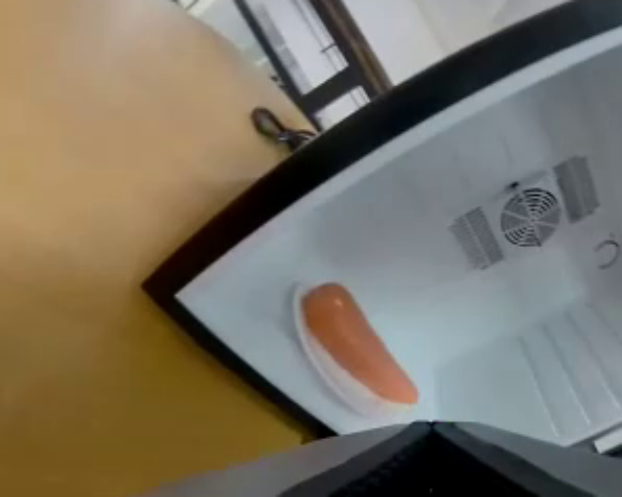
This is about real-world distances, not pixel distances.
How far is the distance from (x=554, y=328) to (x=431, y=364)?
21.2cm

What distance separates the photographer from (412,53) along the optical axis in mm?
3485

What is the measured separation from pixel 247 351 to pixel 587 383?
38.6cm

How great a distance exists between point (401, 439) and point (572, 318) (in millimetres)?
433

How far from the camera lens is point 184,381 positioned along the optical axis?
25.0cm

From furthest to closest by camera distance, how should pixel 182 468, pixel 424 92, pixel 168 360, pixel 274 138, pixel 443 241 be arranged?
pixel 274 138 → pixel 443 241 → pixel 168 360 → pixel 182 468 → pixel 424 92

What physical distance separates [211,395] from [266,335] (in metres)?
0.069

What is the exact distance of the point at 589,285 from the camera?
345 mm

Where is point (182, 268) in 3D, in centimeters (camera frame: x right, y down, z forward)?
(-8.7, 1.2, 22.1)

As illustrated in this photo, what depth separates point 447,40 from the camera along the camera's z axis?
3.257 metres

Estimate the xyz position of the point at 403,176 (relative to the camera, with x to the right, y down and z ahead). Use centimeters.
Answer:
(10.6, -8.7, 35.9)

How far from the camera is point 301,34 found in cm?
351.4

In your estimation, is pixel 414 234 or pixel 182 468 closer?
pixel 182 468

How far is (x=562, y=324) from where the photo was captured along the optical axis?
350mm

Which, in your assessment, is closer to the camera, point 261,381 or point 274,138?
point 261,381

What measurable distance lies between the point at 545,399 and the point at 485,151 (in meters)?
0.327

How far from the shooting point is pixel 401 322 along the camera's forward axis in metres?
0.457

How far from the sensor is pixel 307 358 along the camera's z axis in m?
0.277

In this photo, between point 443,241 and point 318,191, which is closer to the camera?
point 318,191

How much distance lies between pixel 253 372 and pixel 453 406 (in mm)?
317

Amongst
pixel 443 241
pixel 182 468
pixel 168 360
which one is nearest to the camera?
pixel 182 468

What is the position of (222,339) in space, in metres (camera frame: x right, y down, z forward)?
(-0.068, 0.066, 0.241)

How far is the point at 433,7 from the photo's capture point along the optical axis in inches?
125.56
